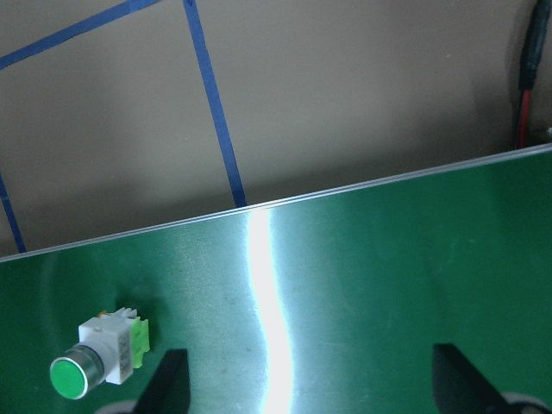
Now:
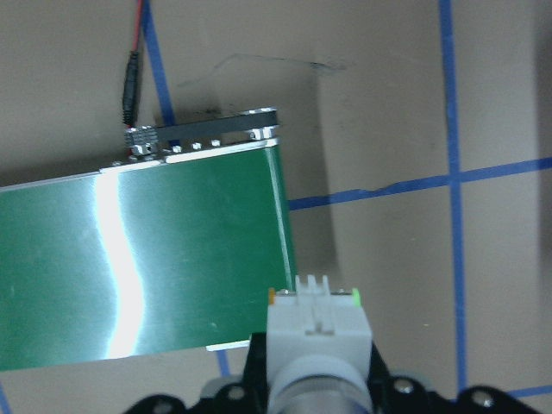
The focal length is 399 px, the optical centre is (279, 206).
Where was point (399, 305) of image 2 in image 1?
out of view
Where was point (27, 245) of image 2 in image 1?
[426, 252]
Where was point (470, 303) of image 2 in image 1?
out of view
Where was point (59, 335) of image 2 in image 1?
hidden
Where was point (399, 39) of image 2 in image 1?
out of view
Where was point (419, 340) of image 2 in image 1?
out of view
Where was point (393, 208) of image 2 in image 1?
out of view
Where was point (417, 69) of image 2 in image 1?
out of view
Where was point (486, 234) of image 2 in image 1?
out of view
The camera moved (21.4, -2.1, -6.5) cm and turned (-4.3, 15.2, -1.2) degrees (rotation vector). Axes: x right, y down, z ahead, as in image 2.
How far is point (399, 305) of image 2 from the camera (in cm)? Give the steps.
Match in image 1: out of view, so can't triangulate
Depth ~ 38.5 cm
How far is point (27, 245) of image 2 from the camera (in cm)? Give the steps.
Match in image 1: (426, 252)
Lens distortion: small
With the camera's turn undone = (426, 252) rotated by (4.3, -15.2, 1.2) degrees = (313, 222)
Parallax in x = 313 - 27 = 286 px
Pixels from centre = 313 - 279 = 34 px
Depth = (focal length * move right - pixels from centre * move ahead) / parallax = (399 * 21.4 - 34 * (-6.5)) / 286 = (8538.6 - (-221)) / 286 = 8759.6 / 286 = 30.6 cm
